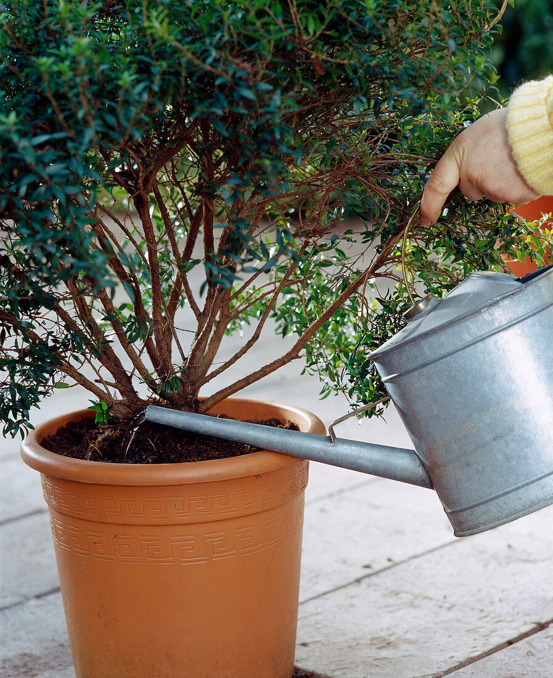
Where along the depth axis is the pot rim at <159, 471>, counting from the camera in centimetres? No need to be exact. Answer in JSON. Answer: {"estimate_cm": 126}
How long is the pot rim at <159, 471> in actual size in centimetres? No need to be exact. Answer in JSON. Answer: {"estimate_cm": 33}
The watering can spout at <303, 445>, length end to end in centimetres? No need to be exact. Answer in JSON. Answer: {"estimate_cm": 33}
